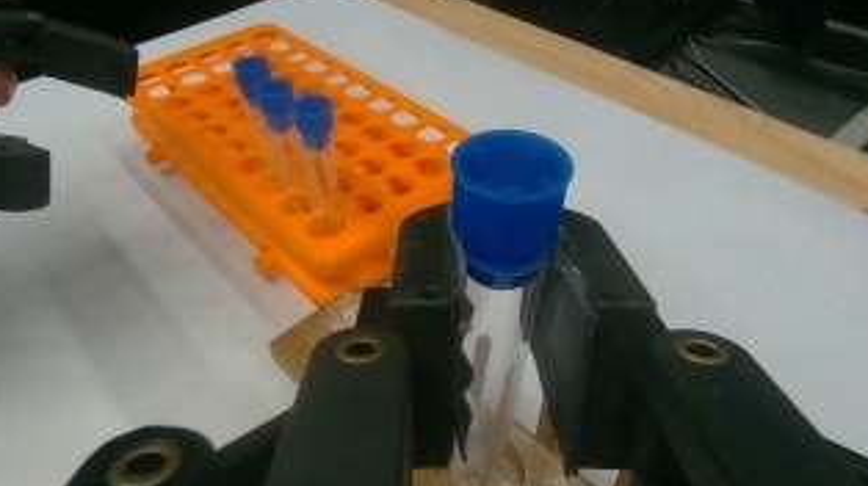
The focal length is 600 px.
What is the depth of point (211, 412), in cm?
26.7
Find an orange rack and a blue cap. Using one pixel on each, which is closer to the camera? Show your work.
Orange rack: at (399, 136), depth ≈ 33.9 cm
Blue cap: at (512, 164), depth ≈ 7.2 cm
Depths: 7.2 < 33.9
Answer: blue cap
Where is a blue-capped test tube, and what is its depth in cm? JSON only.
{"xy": [275, 89], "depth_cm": 25.6}
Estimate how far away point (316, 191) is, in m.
0.266
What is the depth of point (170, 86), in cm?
39.0
